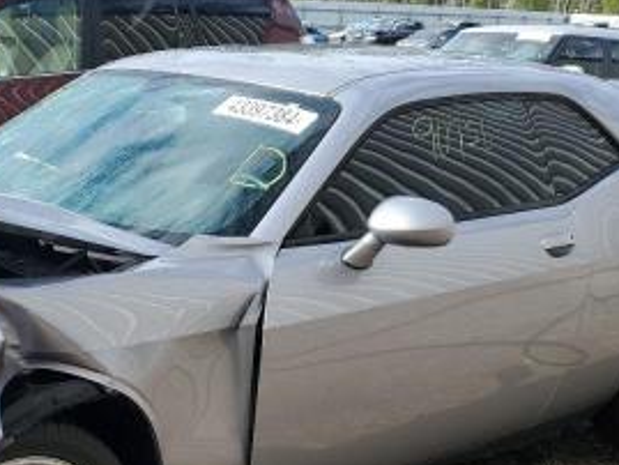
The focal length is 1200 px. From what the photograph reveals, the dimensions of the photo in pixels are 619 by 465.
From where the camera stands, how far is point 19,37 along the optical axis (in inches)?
300

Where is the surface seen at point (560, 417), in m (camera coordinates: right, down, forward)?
(0.91, 0.68, 4.44)

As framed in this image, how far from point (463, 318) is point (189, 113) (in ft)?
3.55

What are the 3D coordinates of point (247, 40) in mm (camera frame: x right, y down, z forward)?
(-447, -1344, 8585)

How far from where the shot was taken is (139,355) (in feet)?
9.57

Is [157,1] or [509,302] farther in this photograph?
[157,1]

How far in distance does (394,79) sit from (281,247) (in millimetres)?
893

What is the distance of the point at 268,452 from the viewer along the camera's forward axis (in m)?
3.27

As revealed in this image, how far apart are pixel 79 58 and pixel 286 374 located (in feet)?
16.3

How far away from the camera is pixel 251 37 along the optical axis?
28.3ft

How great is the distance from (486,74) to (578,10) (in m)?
74.1

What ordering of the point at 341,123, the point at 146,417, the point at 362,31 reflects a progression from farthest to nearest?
1. the point at 362,31
2. the point at 341,123
3. the point at 146,417

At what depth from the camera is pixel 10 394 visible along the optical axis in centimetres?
269

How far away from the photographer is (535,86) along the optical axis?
4.48 metres

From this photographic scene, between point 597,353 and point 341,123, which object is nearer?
point 341,123

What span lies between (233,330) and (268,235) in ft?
1.07

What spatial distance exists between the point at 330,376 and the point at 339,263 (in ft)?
1.05

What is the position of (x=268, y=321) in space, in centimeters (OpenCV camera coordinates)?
(-11, 24, 321)

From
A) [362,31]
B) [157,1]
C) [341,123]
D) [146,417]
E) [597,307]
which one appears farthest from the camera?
[362,31]

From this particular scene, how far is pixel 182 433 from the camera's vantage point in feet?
9.96

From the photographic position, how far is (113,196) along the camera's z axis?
3.57 meters

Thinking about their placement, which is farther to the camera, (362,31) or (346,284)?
(362,31)

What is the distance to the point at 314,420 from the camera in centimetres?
338
